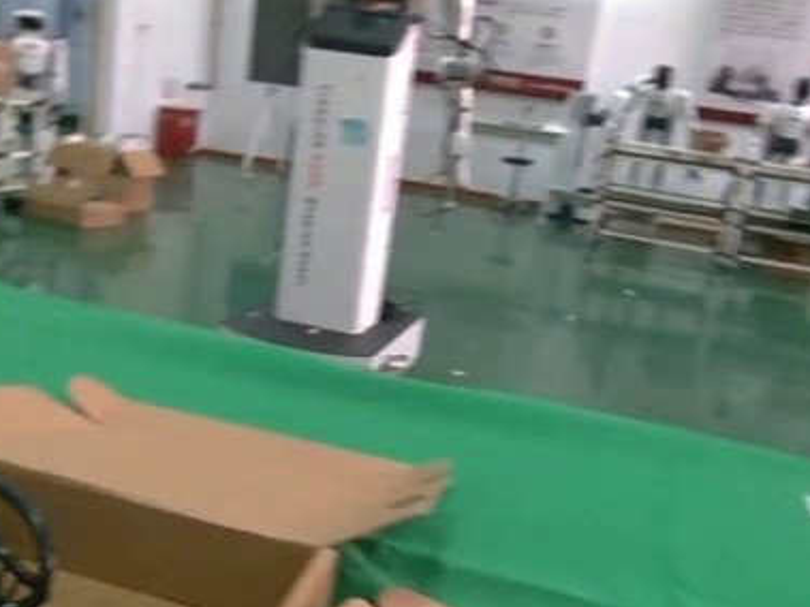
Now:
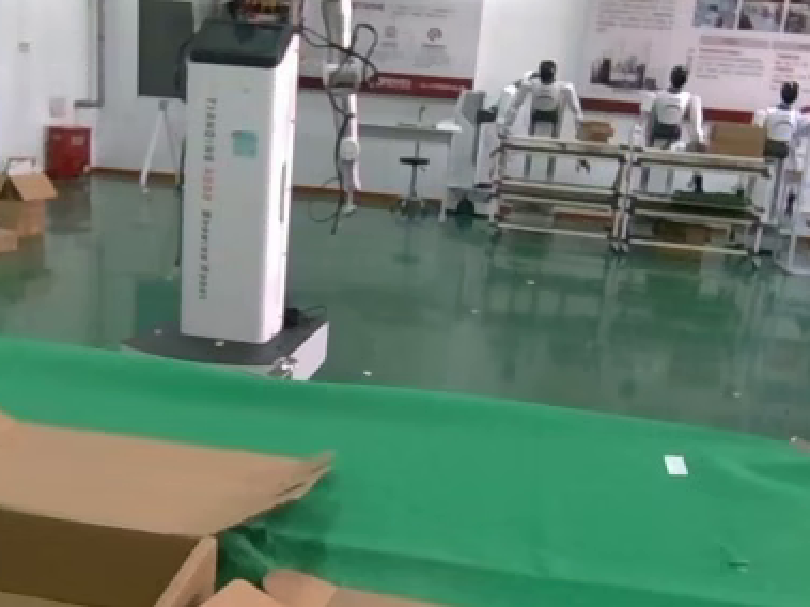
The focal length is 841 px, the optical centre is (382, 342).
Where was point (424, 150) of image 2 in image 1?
[527, 151]
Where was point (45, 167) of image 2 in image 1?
[155, 146]
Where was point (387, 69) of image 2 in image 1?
[497, 66]
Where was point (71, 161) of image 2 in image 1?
[179, 141]
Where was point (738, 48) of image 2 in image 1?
out of view
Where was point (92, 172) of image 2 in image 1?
[199, 153]
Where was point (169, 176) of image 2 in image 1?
[272, 161]
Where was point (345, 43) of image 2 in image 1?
[462, 36]
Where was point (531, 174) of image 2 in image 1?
[638, 181]
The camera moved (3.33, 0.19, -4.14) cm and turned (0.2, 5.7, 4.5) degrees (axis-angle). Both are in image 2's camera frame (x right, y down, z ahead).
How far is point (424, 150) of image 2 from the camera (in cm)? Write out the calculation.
In image 1: (527, 151)
Lens distortion: small
Without the rotation = (527, 151) rotated by (-0.2, -5.7, -4.5) degrees = (427, 149)
Parallax in x = 427 - 424 = 3 px, too small to triangulate
Estimated depth ≈ 665.3 cm
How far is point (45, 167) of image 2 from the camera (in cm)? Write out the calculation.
In image 1: (155, 146)
Lens distortion: small
Without the rotation = (155, 146) rotated by (-0.2, -5.7, -4.5) degrees = (47, 165)
Parallax in x = 47 - 45 = 2 px, too small to triangulate
Estimated depth ≈ 678.4 cm
